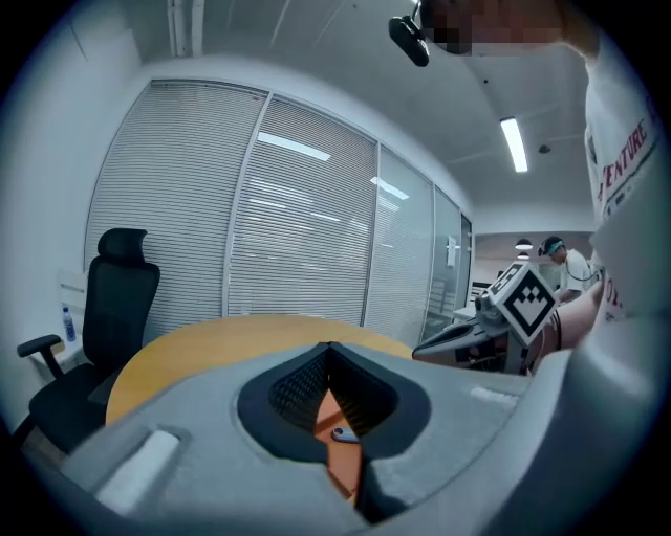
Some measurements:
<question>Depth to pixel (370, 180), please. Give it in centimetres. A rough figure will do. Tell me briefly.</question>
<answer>Estimated at 132 cm.</answer>
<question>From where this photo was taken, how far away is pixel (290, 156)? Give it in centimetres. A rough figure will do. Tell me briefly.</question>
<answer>97 cm from the camera.</answer>
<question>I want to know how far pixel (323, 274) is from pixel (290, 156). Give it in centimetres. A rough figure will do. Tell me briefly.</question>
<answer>Looks like 89 cm.</answer>
